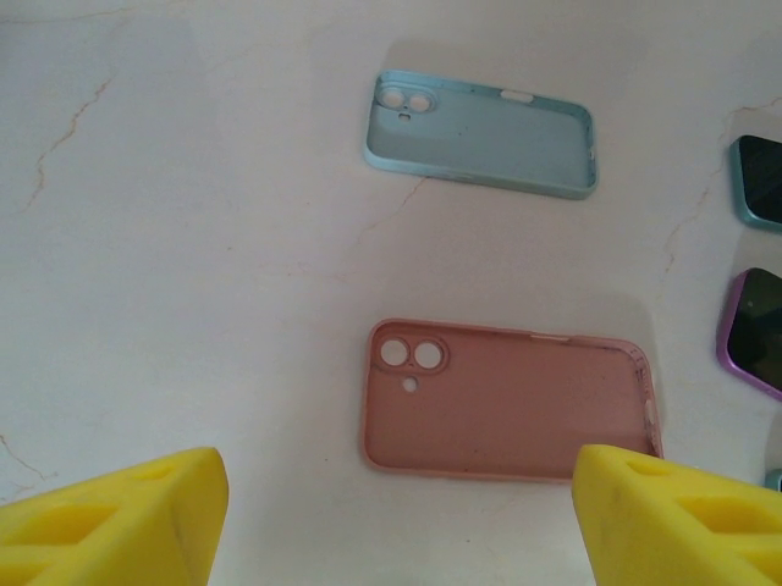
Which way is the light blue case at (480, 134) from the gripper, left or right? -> Right.
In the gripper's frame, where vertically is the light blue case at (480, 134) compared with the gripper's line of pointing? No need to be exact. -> 3 centimetres up.
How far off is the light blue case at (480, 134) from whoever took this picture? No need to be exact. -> Around 31 centimetres.
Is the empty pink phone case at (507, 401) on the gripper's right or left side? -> Right.
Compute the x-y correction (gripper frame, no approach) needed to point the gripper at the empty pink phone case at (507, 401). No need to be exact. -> 6 centimetres right / 8 centimetres down.
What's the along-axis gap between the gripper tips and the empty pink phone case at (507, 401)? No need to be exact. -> Around 13 centimetres.
